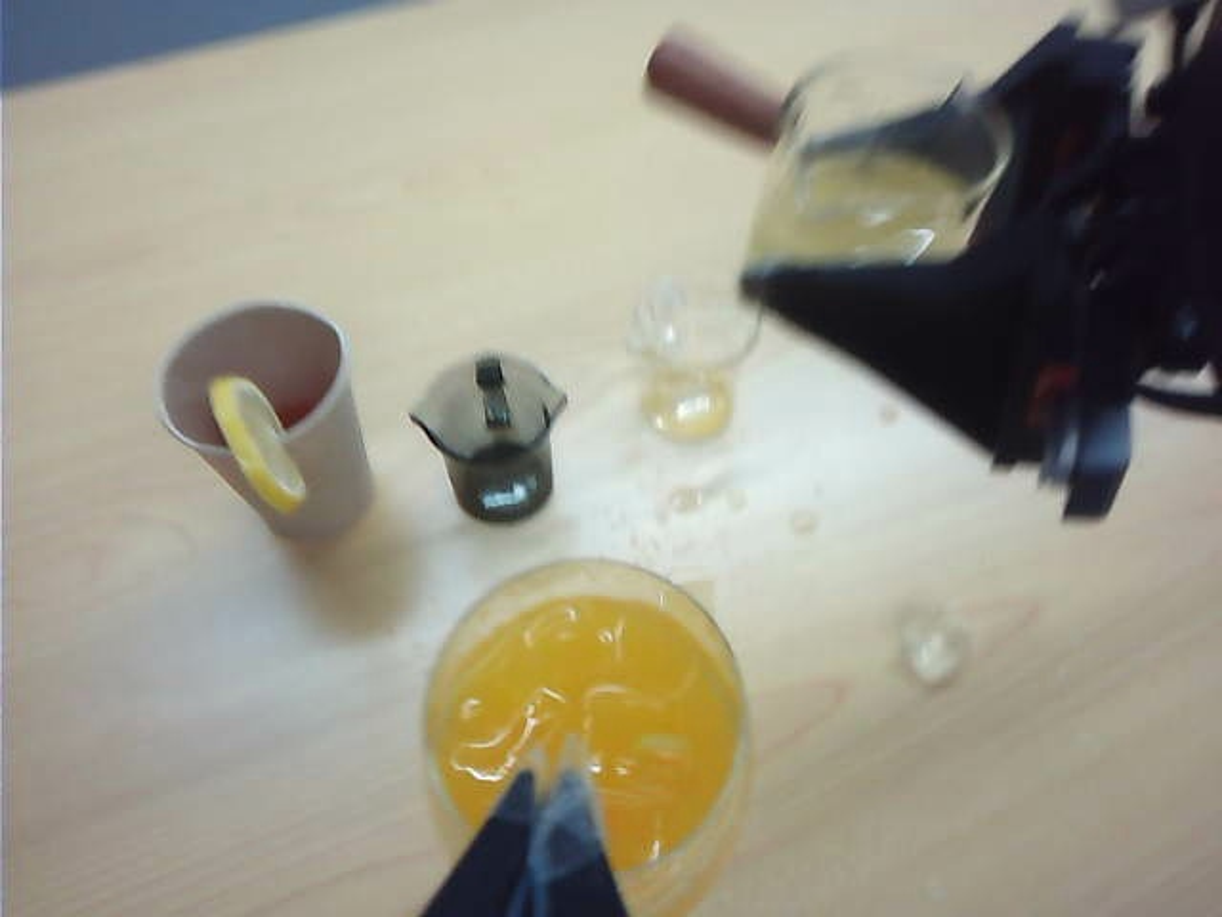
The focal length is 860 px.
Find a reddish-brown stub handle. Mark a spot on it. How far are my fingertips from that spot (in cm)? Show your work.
Where the fingertips would meet: pixel (542, 808), depth ~ 9.5 cm
Reddish-brown stub handle: pixel (684, 71), depth ~ 24.7 cm
Ahead = object depth - fingertip depth = 24.7 - 9.5 = 15.2 cm
Right of the fingertips ~ 2.6 cm
Down from the fingertips ~ -14.9 cm
Distance = sqrt(ahead**2 + right**2 + down**2) = sqrt(15.2**2 + 2.6**2 + (-14.9)**2) = 21.4 cm
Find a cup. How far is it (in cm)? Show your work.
Pixel: (277, 344)
Edge pixels: (198, 327), (371, 491)
Size in the image = sqrt((371 - 198)**2 + (491 - 327)**2) = 238 px
True size ~ 10.3 cm
Distance = focal length * true size / size in the image = 860 * 10.3 / 238 = 37.2 cm
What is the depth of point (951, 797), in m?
0.36
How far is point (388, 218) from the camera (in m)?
0.54
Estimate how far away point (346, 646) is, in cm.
38.7
